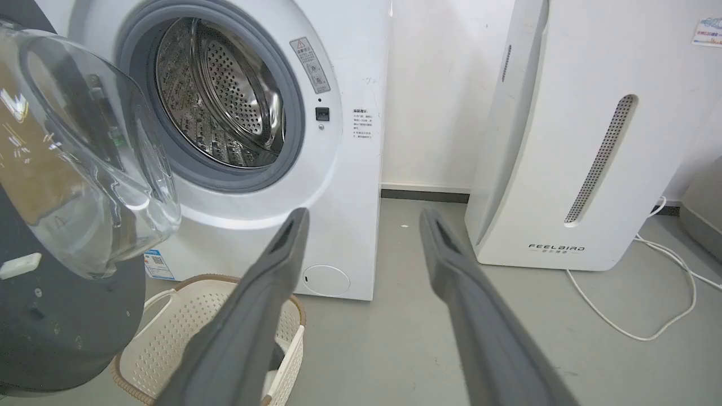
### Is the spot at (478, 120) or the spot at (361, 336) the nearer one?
The spot at (361, 336)

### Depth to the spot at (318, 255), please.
60.6 cm

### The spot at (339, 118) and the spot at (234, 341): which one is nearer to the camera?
The spot at (234, 341)

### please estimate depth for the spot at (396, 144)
98.1 cm

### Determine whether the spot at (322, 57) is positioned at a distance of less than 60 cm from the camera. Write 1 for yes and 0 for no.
1

